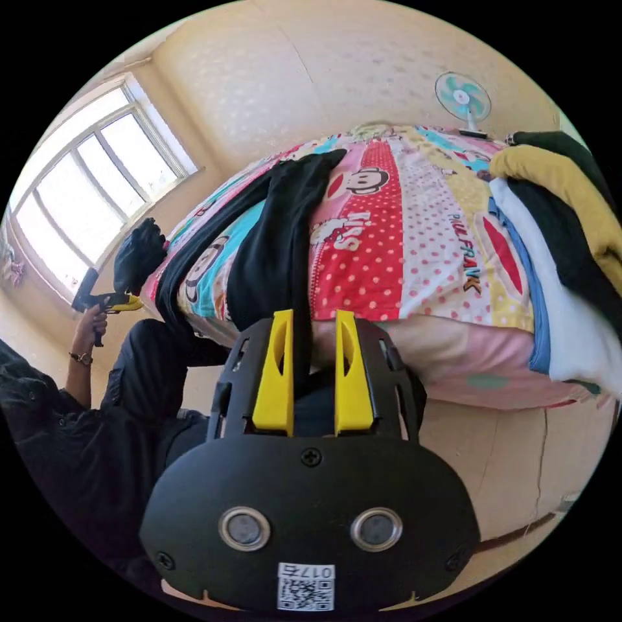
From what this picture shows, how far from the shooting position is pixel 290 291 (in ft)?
0.81

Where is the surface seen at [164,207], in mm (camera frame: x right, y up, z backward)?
(-1430, 1078, -1237)

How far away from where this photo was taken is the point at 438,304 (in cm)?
16.8

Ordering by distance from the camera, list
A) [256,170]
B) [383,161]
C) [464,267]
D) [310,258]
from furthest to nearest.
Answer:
[256,170]
[383,161]
[310,258]
[464,267]

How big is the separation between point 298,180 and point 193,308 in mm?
483

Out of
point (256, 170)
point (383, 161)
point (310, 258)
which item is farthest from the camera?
point (256, 170)

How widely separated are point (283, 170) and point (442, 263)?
0.66 meters

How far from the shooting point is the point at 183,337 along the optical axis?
49.8 cm

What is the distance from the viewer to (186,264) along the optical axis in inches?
16.91

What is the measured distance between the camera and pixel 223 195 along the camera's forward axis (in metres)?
0.91

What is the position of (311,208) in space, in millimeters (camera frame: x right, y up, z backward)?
(3, 230, -345)

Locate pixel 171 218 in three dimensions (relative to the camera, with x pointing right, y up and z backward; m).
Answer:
(-1.383, 0.980, -1.339)

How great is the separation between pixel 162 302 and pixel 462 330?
0.70m

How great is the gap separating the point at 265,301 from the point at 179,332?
0.42m

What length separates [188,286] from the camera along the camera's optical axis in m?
0.39

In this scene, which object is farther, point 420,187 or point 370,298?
point 420,187

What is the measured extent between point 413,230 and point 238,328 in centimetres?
32.8

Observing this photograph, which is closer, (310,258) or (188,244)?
(310,258)

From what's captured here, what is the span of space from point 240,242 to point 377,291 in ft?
1.11

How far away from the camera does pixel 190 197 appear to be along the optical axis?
4.747 feet

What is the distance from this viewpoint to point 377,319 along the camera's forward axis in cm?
19.0

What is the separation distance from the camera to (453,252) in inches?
7.35

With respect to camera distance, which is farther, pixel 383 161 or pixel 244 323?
pixel 383 161
